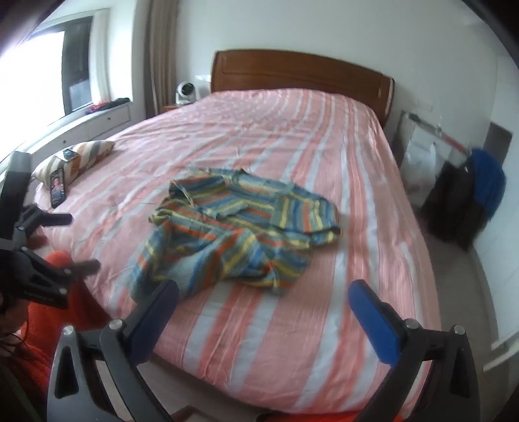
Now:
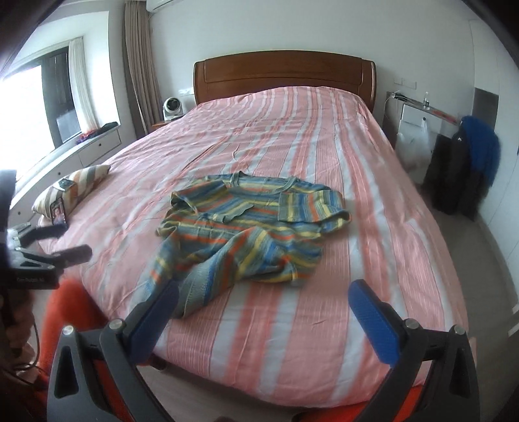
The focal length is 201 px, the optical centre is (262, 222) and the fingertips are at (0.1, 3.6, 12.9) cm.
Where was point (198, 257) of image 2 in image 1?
[186, 250]
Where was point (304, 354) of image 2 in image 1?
[274, 360]
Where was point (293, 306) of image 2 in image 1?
[270, 312]
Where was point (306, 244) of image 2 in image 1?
[293, 253]
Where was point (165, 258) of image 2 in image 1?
[154, 246]
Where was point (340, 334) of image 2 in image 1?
[311, 346]
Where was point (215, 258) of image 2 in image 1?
[203, 254]
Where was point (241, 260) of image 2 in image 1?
[227, 260]
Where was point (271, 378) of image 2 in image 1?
[240, 378]
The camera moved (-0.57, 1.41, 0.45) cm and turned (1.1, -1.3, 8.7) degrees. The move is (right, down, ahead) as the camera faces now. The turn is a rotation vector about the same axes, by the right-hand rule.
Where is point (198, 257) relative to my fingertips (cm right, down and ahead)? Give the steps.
Same point in image 1: (186, 250)
Lens distortion: small
Without the rotation = (186, 250) rotated by (-1.1, 1.3, -8.7) degrees = (196, 264)
Shift in y = 264 - 257 = 7 px, too small to triangulate
Estimated depth ≈ 34.0 cm
Right of the camera ≈ -11.5 cm
Down from the camera ≈ 6.3 cm
Offset = (right, down, depth) - fingertips = (-11.5, 6.3, 34.0) - (0.1, 3.6, 12.9) = (-11.6, 2.7, 21.1) cm
Between the fingers? no
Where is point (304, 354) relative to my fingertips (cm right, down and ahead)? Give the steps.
Same point in image 1: (274, 360)
Lens distortion: too large to triangulate
Estimated depth ≈ 23.2 cm
Right of the camera ≈ 5.8 cm
Down from the camera ≈ 18.5 cm
Offset = (right, down, depth) - fingertips = (5.8, 18.5, 23.2) - (0.1, 3.6, 12.9) = (5.7, 14.9, 10.3) cm
Between the fingers? no
